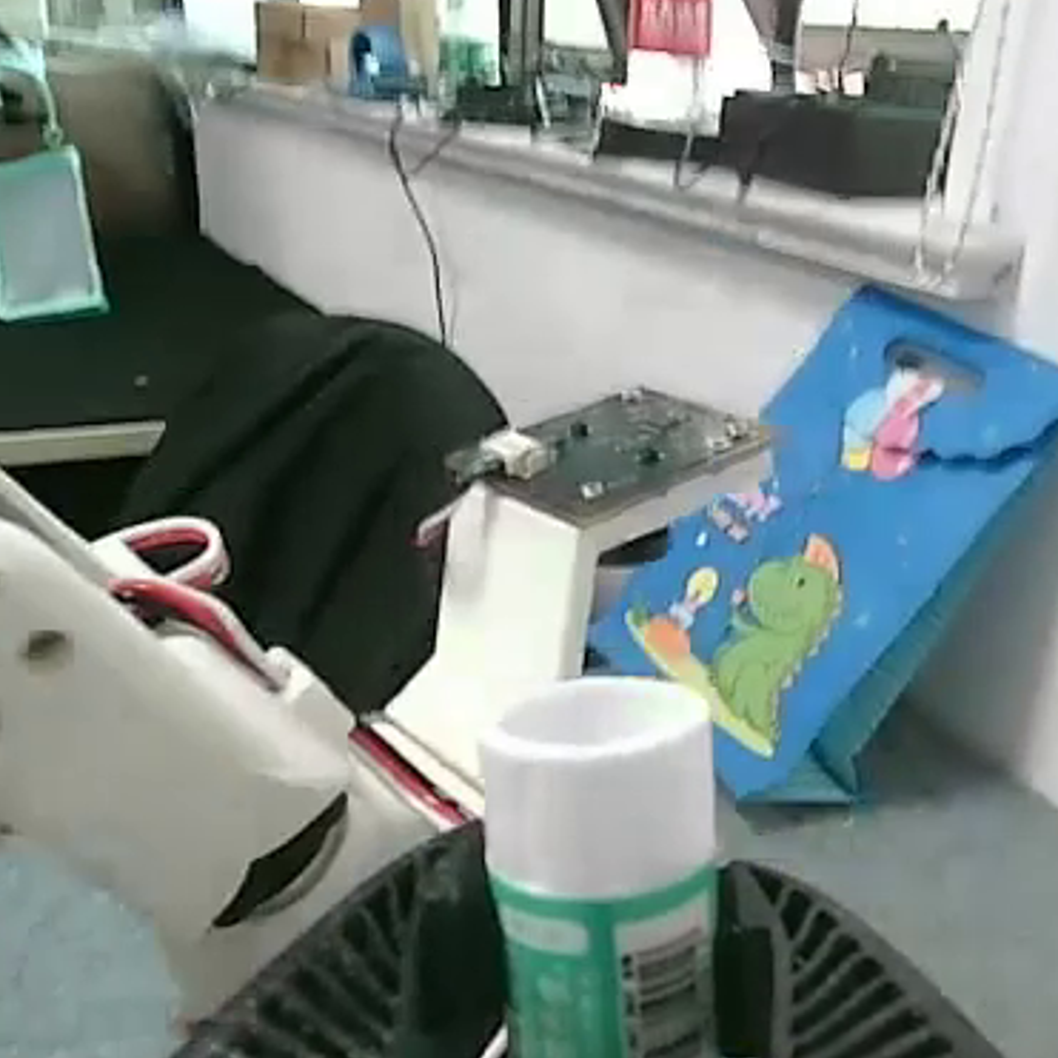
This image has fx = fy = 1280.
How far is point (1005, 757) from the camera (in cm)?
71.3
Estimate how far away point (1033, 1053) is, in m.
0.510
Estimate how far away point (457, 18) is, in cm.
136.5
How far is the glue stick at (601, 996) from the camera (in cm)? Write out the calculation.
True size ≈ 1.8 cm
Endpoints: (511, 1001), (713, 992)
Size in the image = sqrt((713 - 511)^2 + (1001 - 992)^2) = 202 px
Distance = focal length * true size / size in the image = 1280 * 1.8 / 202 = 11.4 cm
